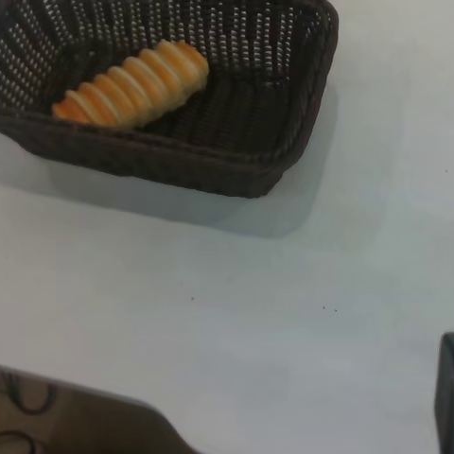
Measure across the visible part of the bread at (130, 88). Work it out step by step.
True size ≈ 5.3 cm
Opposite edges: (118, 66), (148, 122)
Size in the image = √((148 − 118)² + (122 − 66)²) = 64 px
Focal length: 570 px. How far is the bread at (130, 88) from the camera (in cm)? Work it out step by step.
Depth = focal length × true size ÷ size in the image = 570 × 5.3 ÷ 64 = 47.2 cm
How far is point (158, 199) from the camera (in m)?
0.514
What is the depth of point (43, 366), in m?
0.437
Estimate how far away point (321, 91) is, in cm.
46.3
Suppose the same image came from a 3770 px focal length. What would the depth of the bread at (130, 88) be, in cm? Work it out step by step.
Depth = focal length × true size ÷ size in the image = 3770 × 5.3 ÷ 64 = 312.2 cm
